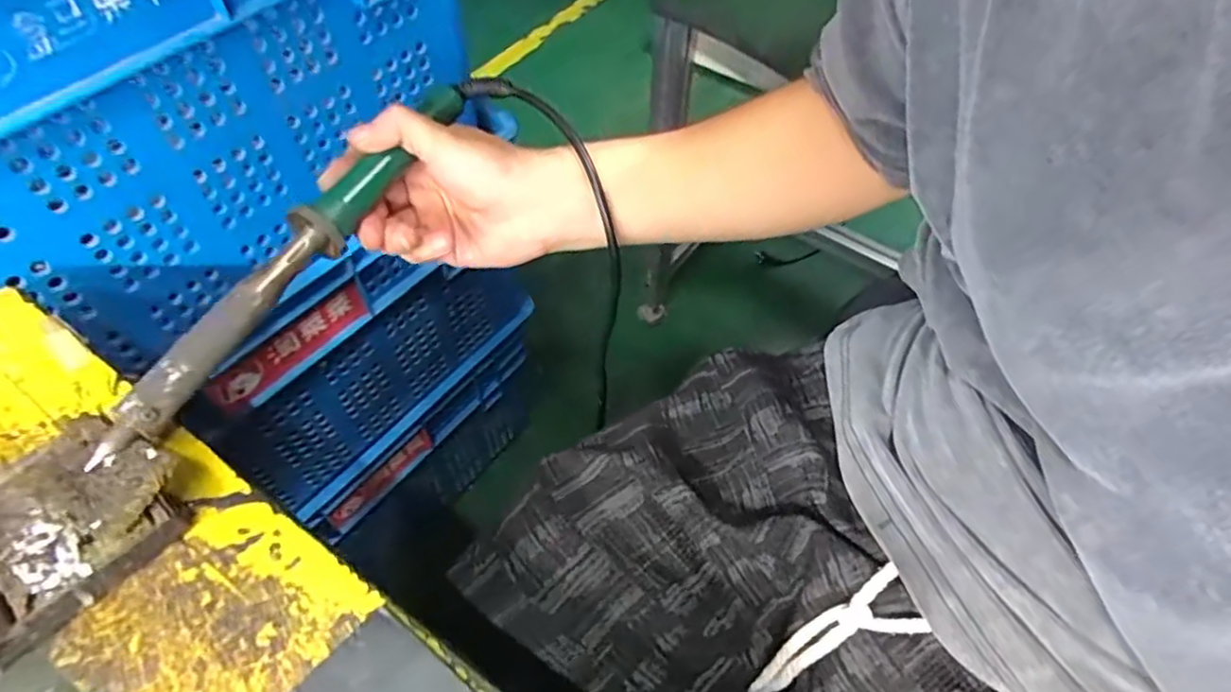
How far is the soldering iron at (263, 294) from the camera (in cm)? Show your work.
Edge pixels: (460, 87), (83, 468)
Real size across the line of sight ~ 27.5 cm
Apparent size = sqrt((460 - 83)**2 + (468 - 87)**2) = 536 px
Focal length ~ 670 px
Depth = focal length * real size / apparent size = 670 * 27.5 / 536 = 34.4 cm
